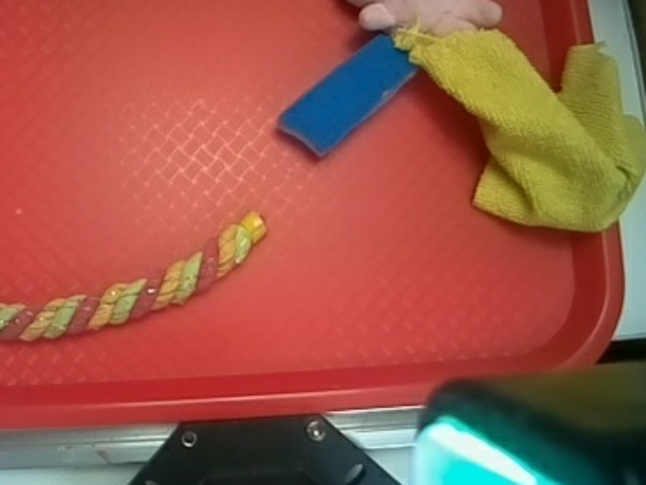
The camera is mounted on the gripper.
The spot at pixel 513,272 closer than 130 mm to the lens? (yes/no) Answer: No
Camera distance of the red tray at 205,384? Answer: Its depth is about 275 mm.
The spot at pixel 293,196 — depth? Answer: Approximately 297 mm.
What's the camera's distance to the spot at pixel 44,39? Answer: Close to 277 mm.
